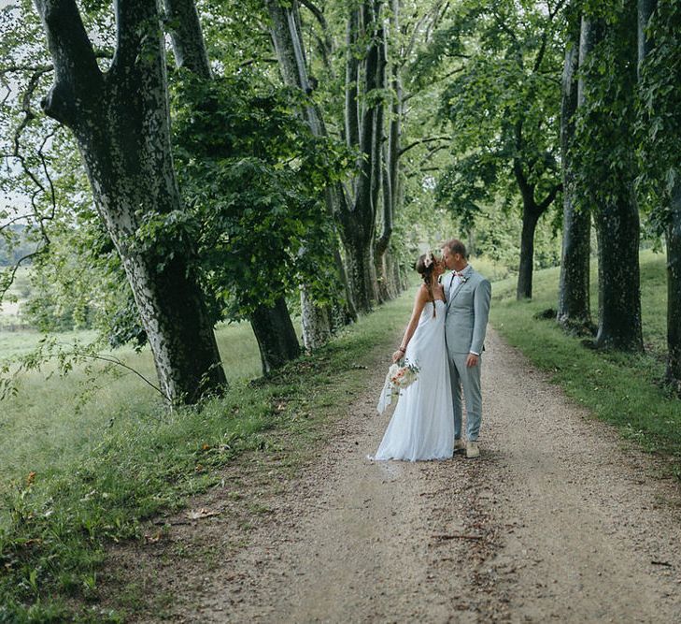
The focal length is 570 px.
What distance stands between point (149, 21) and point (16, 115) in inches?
288

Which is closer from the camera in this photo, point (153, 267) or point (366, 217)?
point (153, 267)

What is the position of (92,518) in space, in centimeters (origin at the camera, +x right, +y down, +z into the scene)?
(-207, 172, 479)

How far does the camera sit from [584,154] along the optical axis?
10391mm

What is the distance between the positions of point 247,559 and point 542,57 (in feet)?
66.6

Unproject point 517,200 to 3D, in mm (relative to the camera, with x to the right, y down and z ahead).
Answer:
(8743, -5505, 28406)

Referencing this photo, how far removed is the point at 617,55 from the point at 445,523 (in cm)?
890

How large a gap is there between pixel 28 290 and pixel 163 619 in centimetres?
1614

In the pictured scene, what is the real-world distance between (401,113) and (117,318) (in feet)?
60.6

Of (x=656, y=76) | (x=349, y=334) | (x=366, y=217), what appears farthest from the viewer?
(x=366, y=217)

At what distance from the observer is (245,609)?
367cm

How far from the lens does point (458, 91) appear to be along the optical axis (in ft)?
63.5

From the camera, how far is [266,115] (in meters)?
11.1

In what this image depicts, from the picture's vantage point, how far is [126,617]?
3.59 metres

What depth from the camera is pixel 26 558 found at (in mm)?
4215

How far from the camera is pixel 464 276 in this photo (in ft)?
20.5

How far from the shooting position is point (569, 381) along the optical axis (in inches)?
384

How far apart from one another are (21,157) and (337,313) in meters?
9.72

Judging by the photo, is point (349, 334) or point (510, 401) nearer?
point (510, 401)

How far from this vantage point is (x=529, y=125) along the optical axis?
62.4 ft

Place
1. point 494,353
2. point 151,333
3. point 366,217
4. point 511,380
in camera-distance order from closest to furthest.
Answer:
point 151,333, point 511,380, point 494,353, point 366,217

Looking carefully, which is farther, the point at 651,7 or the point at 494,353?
the point at 494,353

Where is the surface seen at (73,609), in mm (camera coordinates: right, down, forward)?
(-1693, 1882, 3635)
